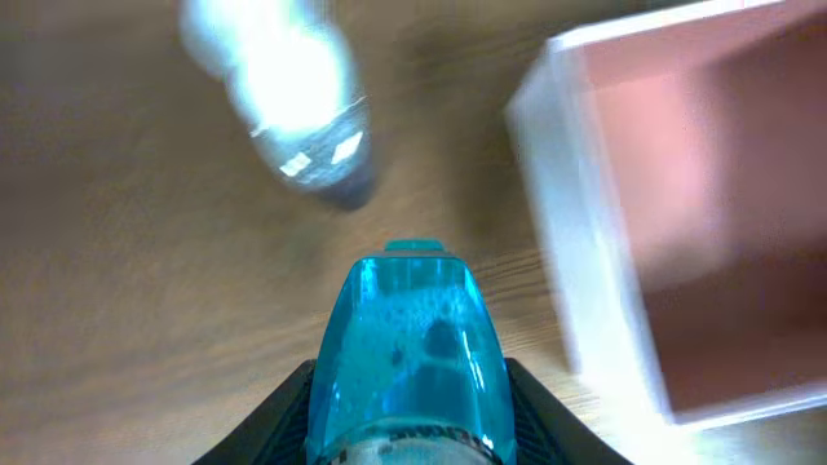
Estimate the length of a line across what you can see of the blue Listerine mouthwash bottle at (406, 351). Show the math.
Real span ≈ 3.3 cm
Edge pixels: (321, 351), (500, 351)
Span in the image = 500 − 321 = 179 px
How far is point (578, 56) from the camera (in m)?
0.220
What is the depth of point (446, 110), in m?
0.292
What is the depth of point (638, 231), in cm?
28.6
